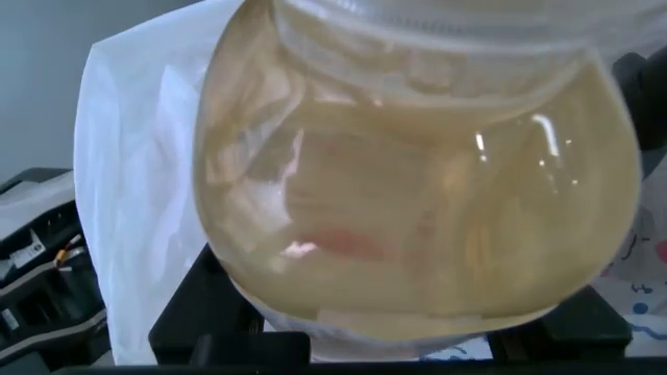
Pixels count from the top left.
The spot at pixel 650,196 appears at a camera distance of 22.5 cm.
From where the picture was taken, the spot at pixel 652,201 is about 22.4 cm away.
From where the picture was taken, the spot at pixel 657,286 is about 20.4 cm away.
The segment joining the spot at pixel 652,201 and the spot at pixel 657,286 has a length of 5.7 cm.
